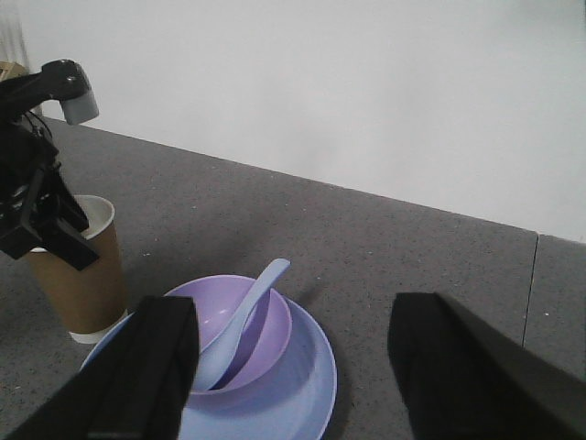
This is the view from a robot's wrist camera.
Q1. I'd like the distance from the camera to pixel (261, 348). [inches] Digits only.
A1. 17.5

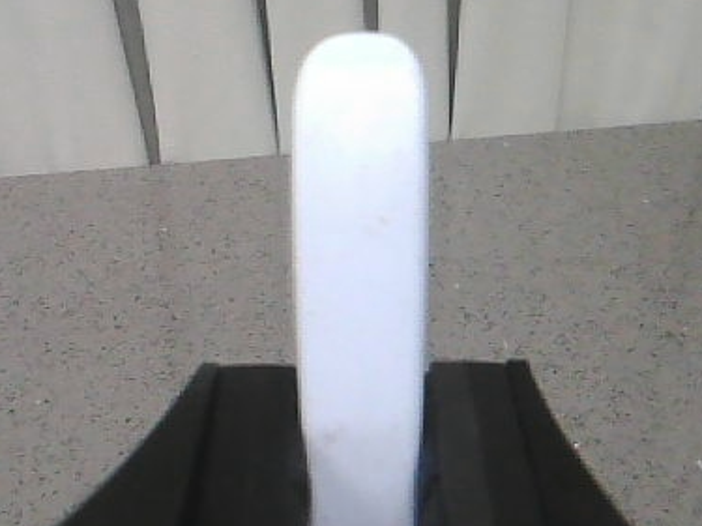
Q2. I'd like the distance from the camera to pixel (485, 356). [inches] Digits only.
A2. 21.4

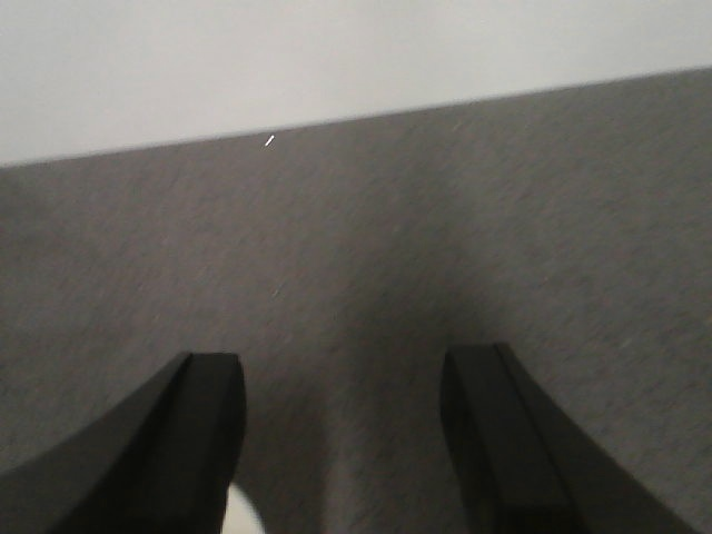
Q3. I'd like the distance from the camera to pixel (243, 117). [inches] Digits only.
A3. 21.9

